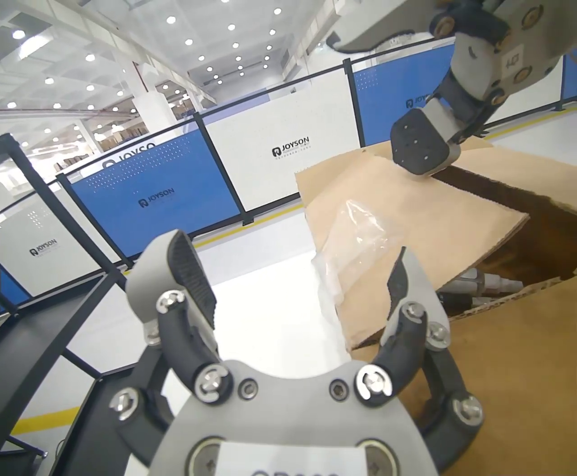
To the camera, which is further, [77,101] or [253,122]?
[77,101]

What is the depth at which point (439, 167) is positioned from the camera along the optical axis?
16.7 cm

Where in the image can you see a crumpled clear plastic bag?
(351, 239)

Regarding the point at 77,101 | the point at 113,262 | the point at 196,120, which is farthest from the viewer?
the point at 77,101

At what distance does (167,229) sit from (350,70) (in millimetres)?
2501

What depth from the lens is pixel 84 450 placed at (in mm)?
511

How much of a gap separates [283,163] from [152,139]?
129.4 cm

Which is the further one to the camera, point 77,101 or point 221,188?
point 77,101

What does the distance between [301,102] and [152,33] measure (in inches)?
179.91

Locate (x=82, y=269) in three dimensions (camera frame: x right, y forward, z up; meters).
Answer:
(-2.416, 2.328, -0.349)

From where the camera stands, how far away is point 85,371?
2.114ft

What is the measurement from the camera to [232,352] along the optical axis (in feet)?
1.15

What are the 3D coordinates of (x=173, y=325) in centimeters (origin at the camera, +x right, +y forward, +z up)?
(-4.1, 7.1, -2.9)

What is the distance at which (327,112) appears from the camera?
2.15 metres

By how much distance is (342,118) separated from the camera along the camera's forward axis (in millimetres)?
2201

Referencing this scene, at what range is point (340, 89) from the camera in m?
2.07

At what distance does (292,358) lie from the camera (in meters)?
0.31

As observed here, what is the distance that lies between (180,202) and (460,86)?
2523 mm
